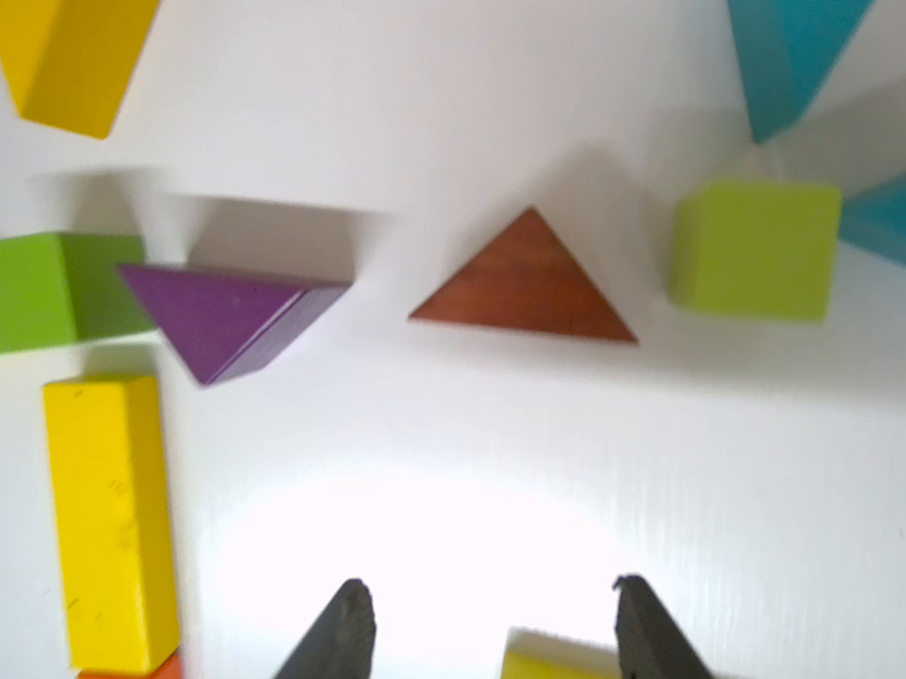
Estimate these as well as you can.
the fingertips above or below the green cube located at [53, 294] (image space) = below
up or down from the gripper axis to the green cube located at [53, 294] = up
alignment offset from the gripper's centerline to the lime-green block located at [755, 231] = right: 0.065 metres, up: 0.048 metres
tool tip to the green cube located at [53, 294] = 0.149 metres
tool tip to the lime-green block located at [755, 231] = 0.101 metres
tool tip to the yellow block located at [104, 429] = 0.144 metres
